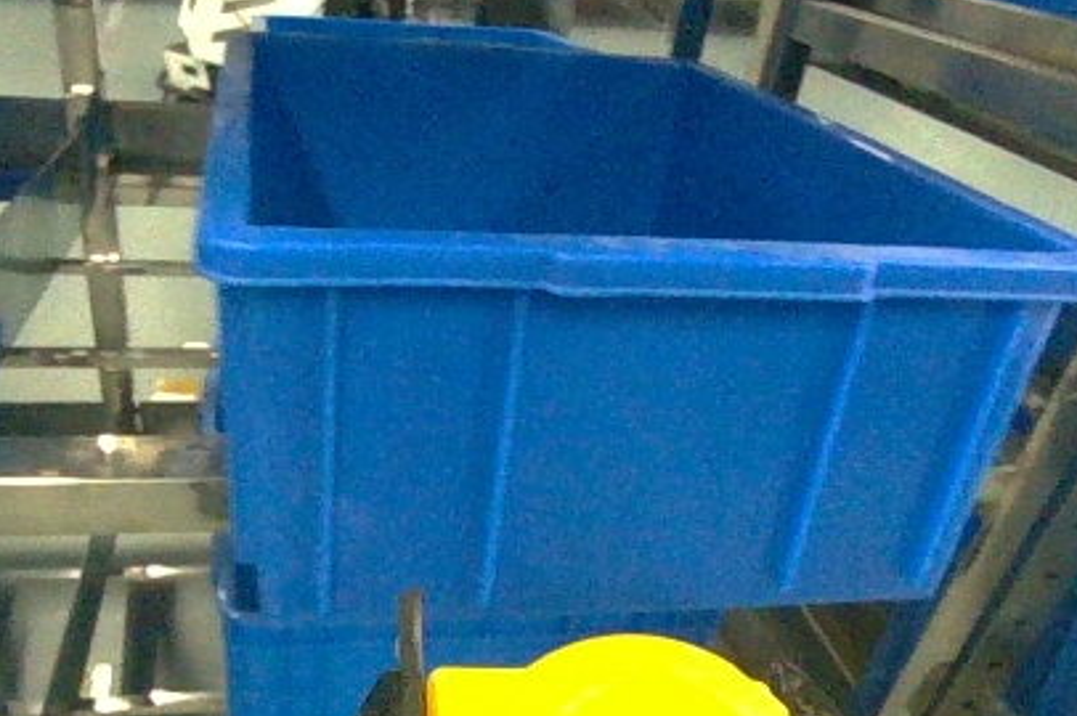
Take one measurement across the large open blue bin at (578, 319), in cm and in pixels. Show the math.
Actual size ≈ 33.0 cm
Endpoints: (222, 325), (1055, 311)
Size in the image = sqrt((1055 - 222)^2 + (325 - 311)^2) = 833 px
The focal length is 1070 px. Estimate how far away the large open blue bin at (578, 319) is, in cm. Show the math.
Distance from the camera = focal length * actual size / size in the image = 1070 * 33.0 / 833 = 42.4 cm
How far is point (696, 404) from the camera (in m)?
0.42
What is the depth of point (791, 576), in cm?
47.3
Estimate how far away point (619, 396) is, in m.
0.41
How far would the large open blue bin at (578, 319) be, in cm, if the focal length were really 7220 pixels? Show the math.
Distance from the camera = focal length * actual size / size in the image = 7220 * 33.0 / 833 = 286.0 cm
